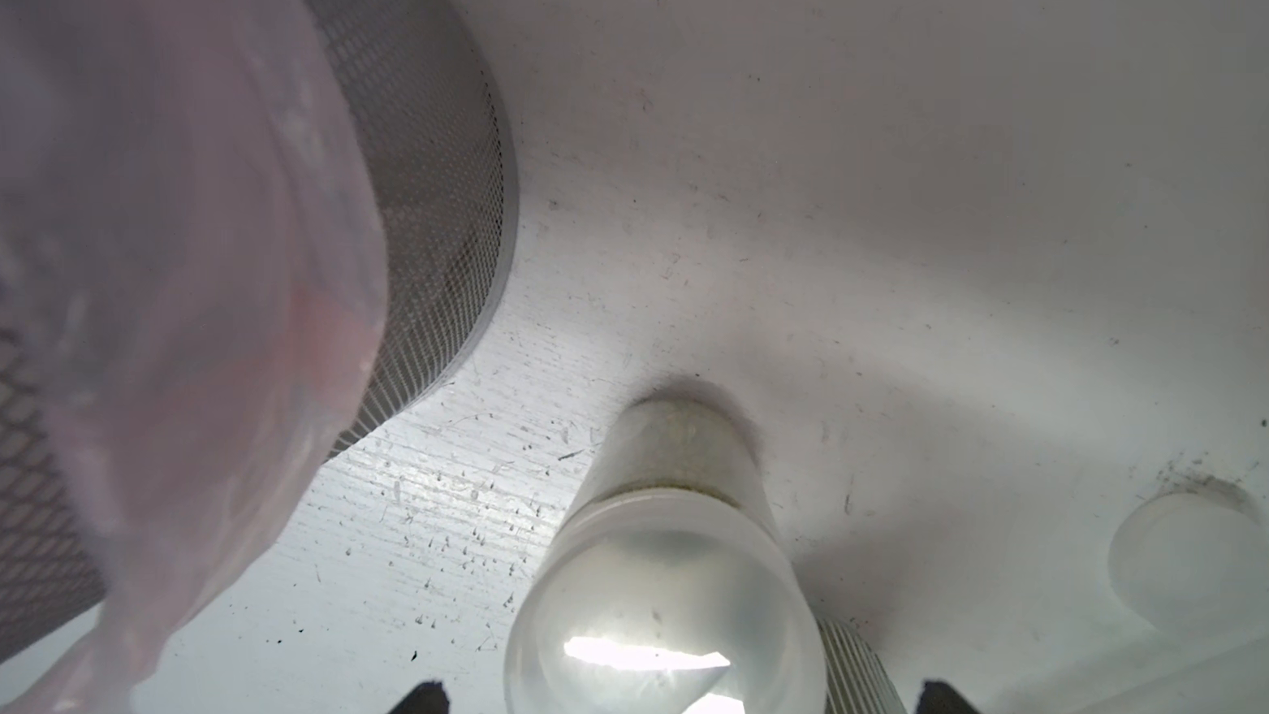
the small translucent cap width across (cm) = 7
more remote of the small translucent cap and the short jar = small translucent cap
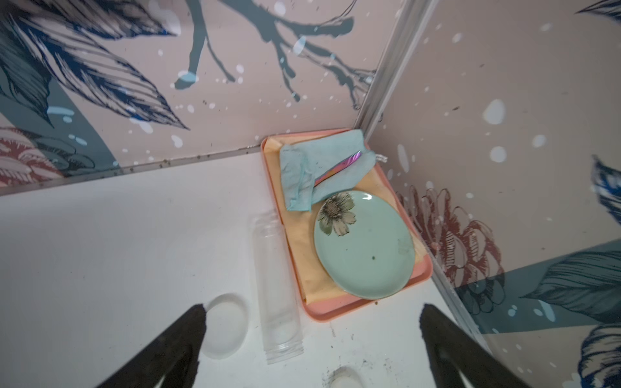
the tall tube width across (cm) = 6
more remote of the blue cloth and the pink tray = blue cloth
